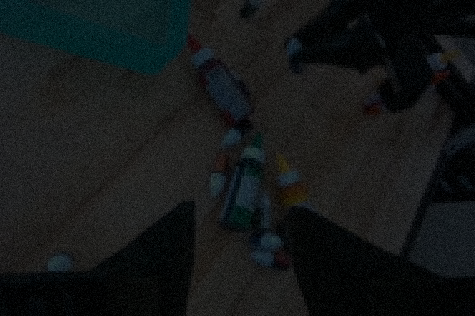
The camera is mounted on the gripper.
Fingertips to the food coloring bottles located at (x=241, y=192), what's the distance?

About 207mm.

